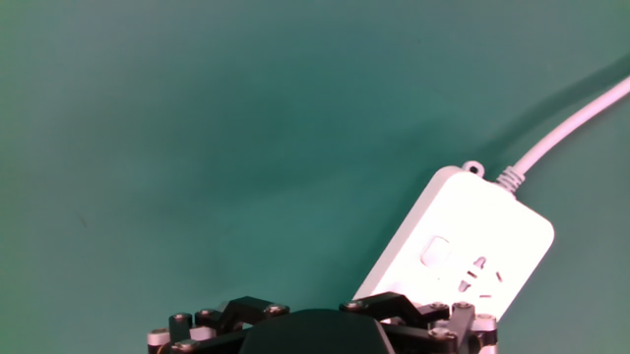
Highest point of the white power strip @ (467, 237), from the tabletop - 1.1 inches
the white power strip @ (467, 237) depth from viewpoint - 9.7 inches
